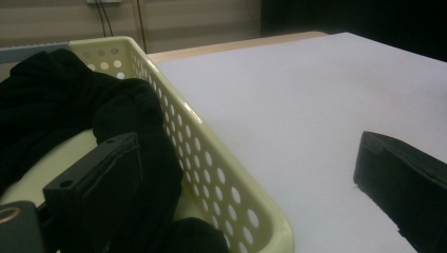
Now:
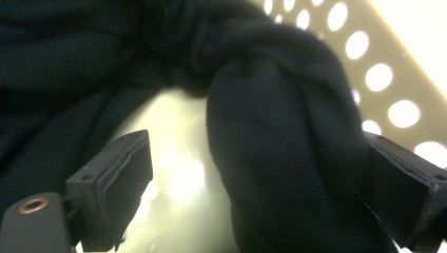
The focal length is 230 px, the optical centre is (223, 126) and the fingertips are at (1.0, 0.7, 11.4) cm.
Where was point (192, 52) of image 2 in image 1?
[97, 105]
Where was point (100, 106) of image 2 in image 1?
[37, 139]
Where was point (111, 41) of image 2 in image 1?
[53, 104]
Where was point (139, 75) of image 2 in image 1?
[68, 122]
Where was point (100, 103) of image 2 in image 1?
[39, 136]
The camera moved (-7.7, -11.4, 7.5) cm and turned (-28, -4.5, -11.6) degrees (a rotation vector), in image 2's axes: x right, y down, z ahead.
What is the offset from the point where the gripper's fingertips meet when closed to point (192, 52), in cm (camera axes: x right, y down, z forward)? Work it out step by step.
In image 1: (97, 105)
Lens distortion: small
With the camera's turn undone = (97, 105) rotated by (28, 4.5, 11.6) degrees = (116, -50)
Disparity in y = -50 - 52 = -102 px
Pixels from centre = -50 - 126 = -176 px
Depth = (focal length * move down - pixels from centre * move ahead) / disparity = (230 * (-11.4) - (-176) * 7.5) / (-102) = (-2622 - (-1320)) / (-102) = -1302 / (-102) = 12.8 cm
Right of the camera = (x - centre x) * depth / focal length = (192 - 223) * 12.8 / 230 = -1.7 cm
Down from the camera = (y - centre y) * depth / focal length = (52 - 126) * 12.8 / 230 = -4.1 cm
Offset = (right, down, depth) - fingertips = (-1.7, -4.1, 12.8) - (1.0, 0.7, 11.4) = (-2.7, -4.8, 1.4) cm
Between the fingers? no
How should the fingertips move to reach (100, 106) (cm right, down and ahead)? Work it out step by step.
In image 1: (37, 139)
Lens distortion: small
With the camera's turn undone = (37, 139) rotated by (28, 4.5, 11.6) degrees = (55, -18)
Disparity in y = -18 - 106 = -124 px
Pixels from centre = -18 - 126 = -144 px
Depth = (focal length * move down - pixels from centre * move ahead) / disparity = (230 * (-11.4) - (-144) * 7.5) / (-124) = (-2622 - (-1080)) / (-124) = -1542 / (-124) = 12.4 cm
Right of the camera = (x - centre x) * depth / focal length = (100 - 223) * 12.4 / 230 = -6.6 cm
Down from the camera = (y - centre y) * depth / focal length = (106 - 126) * 12.4 / 230 = -1.1 cm
Offset = (right, down, depth) - fingertips = (-6.6, -1.1, 12.4) - (1.0, 0.7, 11.4) = (-7.6, -1.8, 1.0) cm
Between the fingers? no
